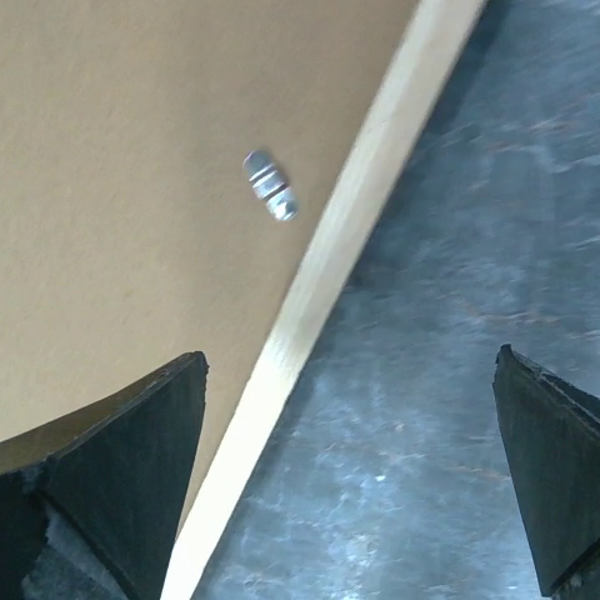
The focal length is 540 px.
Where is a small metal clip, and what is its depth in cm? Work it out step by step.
Location: (270, 188)
Edge pixels: (254, 153), (287, 219)
Apparent span = √((287 − 254)² + (219 − 153)²) = 74 px
True span ≈ 2.4 cm
Depth = focal length × true span / apparent span = 540 × 2.4 / 74 = 17.5 cm
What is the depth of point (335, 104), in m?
0.17
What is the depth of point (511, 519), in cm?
20.6
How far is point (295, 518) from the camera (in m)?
0.22
